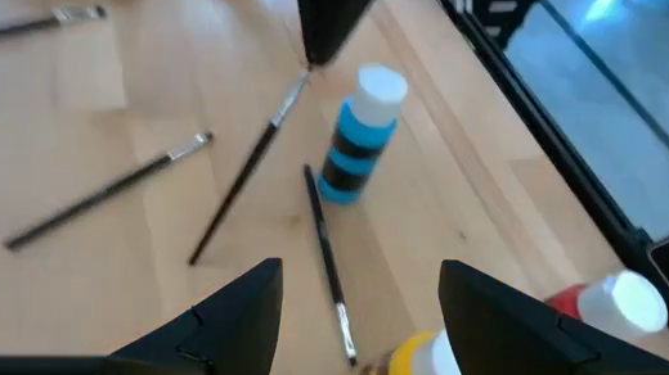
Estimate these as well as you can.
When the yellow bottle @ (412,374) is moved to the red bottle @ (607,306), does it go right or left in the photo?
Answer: right
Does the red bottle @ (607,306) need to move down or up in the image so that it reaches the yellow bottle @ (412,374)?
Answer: down
